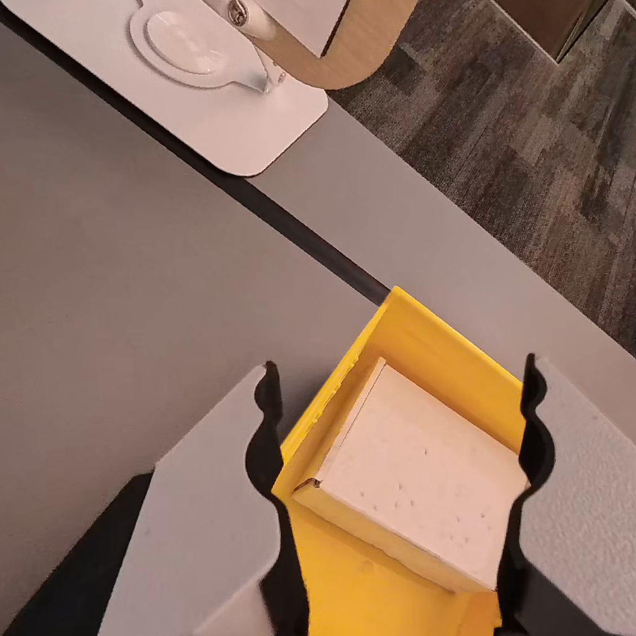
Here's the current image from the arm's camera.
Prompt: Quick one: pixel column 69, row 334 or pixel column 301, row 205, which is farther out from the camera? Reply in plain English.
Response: The more distant is pixel column 301, row 205.

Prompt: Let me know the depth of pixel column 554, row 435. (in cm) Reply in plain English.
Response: Maybe 8.7 cm.

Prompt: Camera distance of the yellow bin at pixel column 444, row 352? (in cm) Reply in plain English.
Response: Estimated at 30.8 cm.

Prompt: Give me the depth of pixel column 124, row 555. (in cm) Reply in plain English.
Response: It's 7.4 cm away.

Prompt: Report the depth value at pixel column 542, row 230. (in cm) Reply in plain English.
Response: I'd estimate 171.1 cm.

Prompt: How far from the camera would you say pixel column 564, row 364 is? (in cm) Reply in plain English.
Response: Approximately 45.7 cm.

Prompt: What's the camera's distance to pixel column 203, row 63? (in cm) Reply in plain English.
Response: The camera is 46.8 cm from pixel column 203, row 63.

